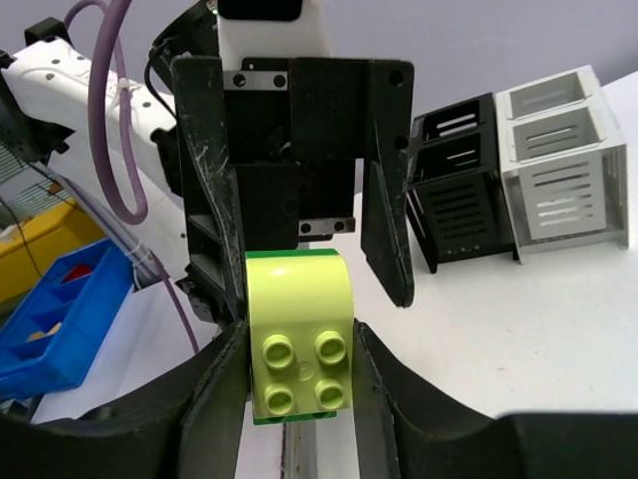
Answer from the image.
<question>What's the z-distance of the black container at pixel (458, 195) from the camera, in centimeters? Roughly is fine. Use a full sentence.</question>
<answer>Relative to the camera, the black container at pixel (458, 195) sits at a depth of 50 cm.</answer>
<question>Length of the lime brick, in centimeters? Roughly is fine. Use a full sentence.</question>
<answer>The overall length of the lime brick works out to 5 cm.</answer>
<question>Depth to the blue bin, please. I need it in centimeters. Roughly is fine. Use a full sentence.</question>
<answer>The distance between the lens and the blue bin is 90 cm.</answer>
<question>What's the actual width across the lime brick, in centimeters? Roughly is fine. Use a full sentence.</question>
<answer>From the image, the width of the lime brick is estimated at 3 cm.</answer>
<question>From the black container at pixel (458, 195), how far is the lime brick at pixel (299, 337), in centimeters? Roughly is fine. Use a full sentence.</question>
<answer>The segment joining the black container at pixel (458, 195) and the lime brick has a length of 41 cm.</answer>
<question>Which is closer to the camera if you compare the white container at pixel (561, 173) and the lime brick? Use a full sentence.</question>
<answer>Looking at the white container at pixel (561, 173) and the lime brick, the camera sits closer to the lime brick.</answer>
